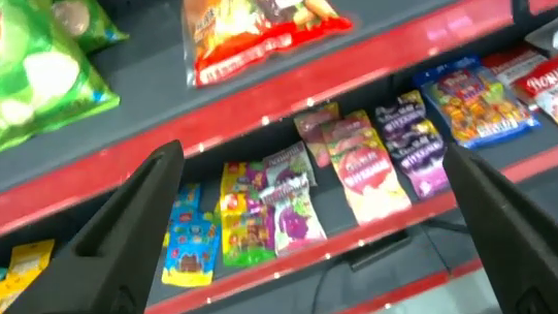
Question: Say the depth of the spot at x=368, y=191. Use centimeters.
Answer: The spot at x=368, y=191 sits about 69.1 centimeters away.

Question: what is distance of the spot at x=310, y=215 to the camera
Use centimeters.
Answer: It's roughly 68.9 centimeters from the lens.

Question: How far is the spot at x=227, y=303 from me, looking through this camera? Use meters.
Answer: 1.040 meters, roughly.

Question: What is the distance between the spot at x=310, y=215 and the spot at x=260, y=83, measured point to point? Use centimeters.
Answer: I get 39.4 centimeters.

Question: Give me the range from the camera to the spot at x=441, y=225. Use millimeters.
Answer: That's 1005 millimeters.

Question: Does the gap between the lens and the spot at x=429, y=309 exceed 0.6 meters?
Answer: Yes.

